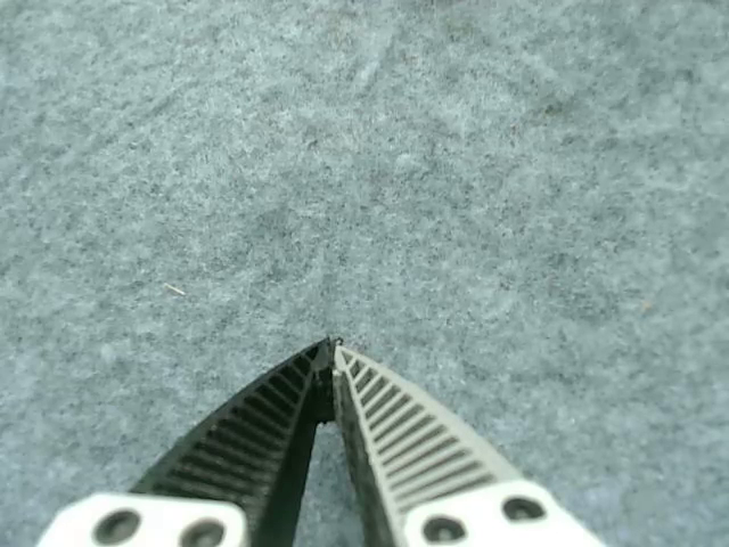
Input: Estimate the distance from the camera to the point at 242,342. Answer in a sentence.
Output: Its depth is about 13.6 cm.
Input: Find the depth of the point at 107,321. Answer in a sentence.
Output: The point at 107,321 sits about 13.9 cm away.
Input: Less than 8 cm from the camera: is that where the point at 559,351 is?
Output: no
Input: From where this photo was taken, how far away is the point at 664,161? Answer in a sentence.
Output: It's roughly 13.4 cm from the lens.
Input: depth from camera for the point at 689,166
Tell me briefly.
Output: Depth: 13.3 cm.
